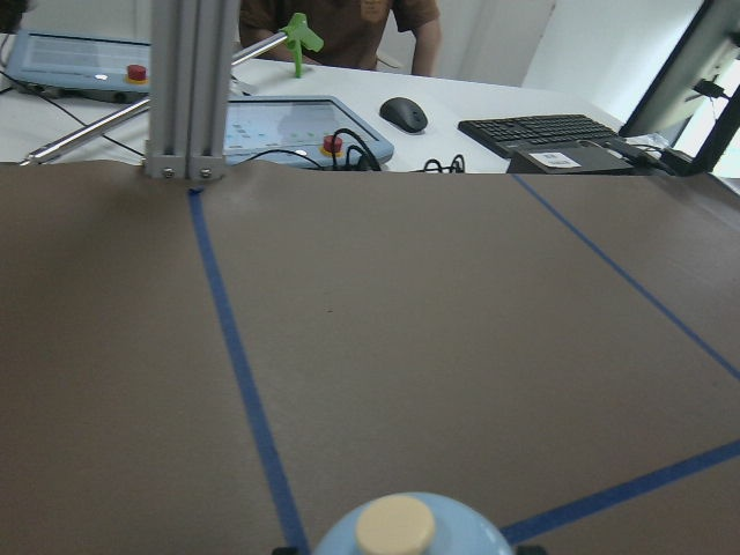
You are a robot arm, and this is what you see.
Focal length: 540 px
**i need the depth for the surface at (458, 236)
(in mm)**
The camera is 517 millimeters from the surface at (458, 236).

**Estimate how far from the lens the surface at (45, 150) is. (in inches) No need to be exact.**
Looks like 26 inches.

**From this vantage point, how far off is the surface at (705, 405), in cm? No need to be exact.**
Estimated at 41 centimeters.

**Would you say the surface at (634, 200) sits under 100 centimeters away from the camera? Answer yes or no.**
Yes.

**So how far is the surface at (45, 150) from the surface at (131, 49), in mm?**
~406 millimeters

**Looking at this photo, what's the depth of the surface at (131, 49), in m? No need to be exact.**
Somewhere near 0.96 meters.

